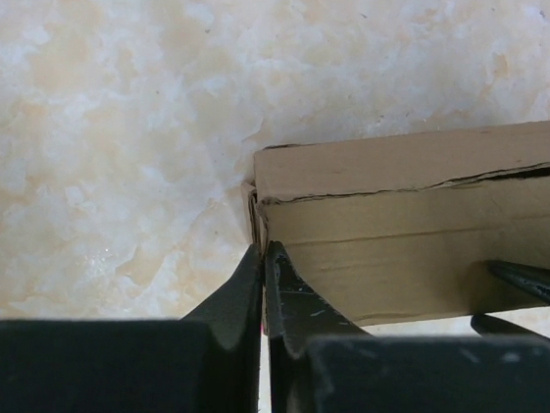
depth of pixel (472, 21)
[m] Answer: 0.357 m.
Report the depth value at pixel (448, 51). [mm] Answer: 357 mm.
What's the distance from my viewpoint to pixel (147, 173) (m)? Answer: 0.345 m.
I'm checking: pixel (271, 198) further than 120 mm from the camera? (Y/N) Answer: Y.
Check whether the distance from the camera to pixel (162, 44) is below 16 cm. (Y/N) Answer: N.
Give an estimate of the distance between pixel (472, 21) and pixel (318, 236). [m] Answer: 0.291 m.
